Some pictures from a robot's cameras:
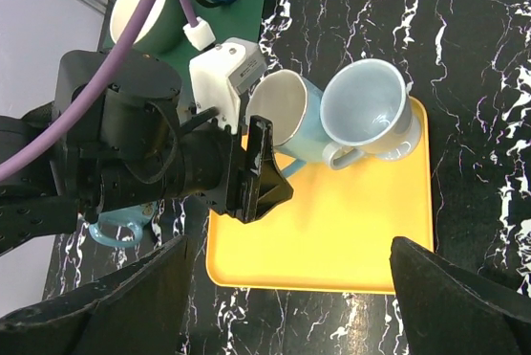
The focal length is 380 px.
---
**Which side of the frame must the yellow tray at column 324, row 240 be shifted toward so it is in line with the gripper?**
left

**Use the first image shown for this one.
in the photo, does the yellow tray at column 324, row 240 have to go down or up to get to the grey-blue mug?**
up

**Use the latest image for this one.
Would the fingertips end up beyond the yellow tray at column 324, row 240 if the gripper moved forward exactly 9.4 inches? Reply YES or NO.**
YES

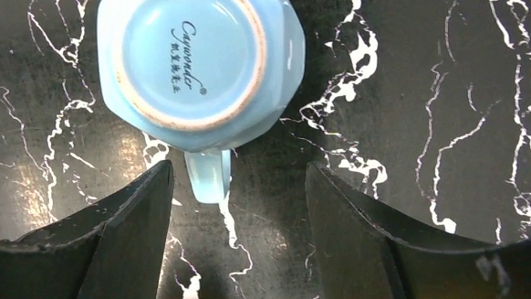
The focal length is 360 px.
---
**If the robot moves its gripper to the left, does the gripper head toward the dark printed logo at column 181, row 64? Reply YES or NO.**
YES

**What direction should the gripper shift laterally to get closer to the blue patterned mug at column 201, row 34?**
left

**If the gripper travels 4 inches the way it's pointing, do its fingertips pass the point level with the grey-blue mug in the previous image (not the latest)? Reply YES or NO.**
NO

